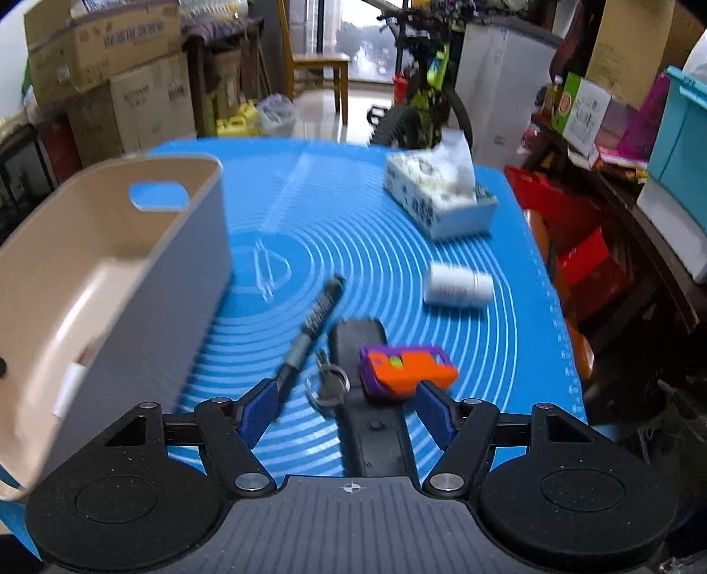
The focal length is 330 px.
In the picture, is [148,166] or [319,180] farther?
[319,180]

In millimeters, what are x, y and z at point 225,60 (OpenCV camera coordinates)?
(-577, -1151, 1120)

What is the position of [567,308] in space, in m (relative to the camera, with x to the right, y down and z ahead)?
(0.483, -0.003, 0.624)

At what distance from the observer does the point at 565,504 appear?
0.043 meters

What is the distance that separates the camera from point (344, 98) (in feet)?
5.511

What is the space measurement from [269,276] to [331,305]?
0.077m

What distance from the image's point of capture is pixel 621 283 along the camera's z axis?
0.591 metres

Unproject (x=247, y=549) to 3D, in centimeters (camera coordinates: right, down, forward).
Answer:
(-1.6, 3.7, 3.9)

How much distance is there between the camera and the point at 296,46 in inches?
72.91

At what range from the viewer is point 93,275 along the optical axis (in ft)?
0.974

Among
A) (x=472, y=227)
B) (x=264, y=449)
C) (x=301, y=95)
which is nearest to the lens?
(x=264, y=449)

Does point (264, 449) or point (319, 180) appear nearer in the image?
point (264, 449)

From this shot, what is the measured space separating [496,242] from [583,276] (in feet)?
1.579

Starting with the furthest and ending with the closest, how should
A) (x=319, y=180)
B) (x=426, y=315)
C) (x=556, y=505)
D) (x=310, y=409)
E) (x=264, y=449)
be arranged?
(x=319, y=180), (x=426, y=315), (x=310, y=409), (x=264, y=449), (x=556, y=505)

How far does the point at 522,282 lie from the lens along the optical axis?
337mm

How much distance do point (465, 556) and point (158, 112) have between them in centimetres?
121.3

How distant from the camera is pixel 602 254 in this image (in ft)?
1.980

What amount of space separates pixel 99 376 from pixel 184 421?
0.081 metres

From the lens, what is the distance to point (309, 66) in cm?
150.0

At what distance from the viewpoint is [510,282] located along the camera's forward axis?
33.6cm

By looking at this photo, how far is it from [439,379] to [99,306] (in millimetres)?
341

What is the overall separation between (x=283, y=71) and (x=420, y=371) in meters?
2.030

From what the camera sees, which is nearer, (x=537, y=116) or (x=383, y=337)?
(x=383, y=337)
